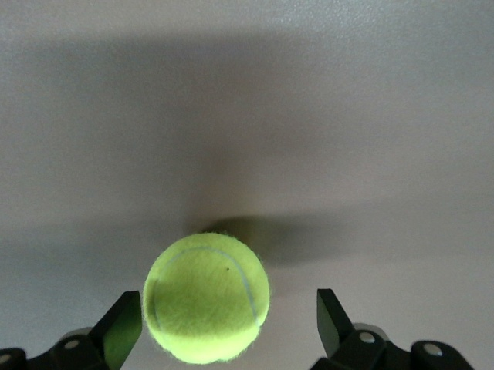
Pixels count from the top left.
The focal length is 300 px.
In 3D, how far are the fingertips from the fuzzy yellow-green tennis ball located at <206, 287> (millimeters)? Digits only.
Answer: 28
